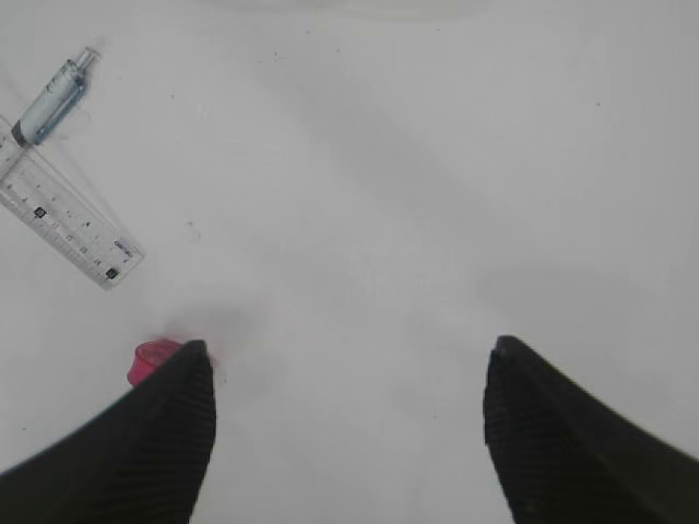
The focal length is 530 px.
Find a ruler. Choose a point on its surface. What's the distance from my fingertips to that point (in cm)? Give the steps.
Where the fingertips would meet: at (346, 353), depth: about 12.1 cm
Ruler: at (35, 191), depth: about 30.1 cm
Ahead = object depth - fingertip depth = 30.1 - 12.1 = 18.0 cm
Right of the fingertips: about -17.5 cm
Down from the fingertips: about -5.3 cm
Distance = sqrt(ahead^2 + right^2 + down^2) = sqrt(18.0^2 + (-17.5)^2 + (-5.3)^2) = 25.7 cm
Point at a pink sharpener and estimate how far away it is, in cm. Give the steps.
Location: (151, 354)
Edge pixels: (126, 376), (167, 340)
Apparent size = sqrt((167 - 126)^2 + (376 - 340)^2) = 55 px
Physical size: about 3.0 cm
Depth = focal length * physical size / apparent size = 530 * 3.0 / 55 = 28.9 cm
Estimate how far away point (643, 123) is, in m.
0.306
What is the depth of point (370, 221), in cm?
31.2
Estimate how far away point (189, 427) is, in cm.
10.2
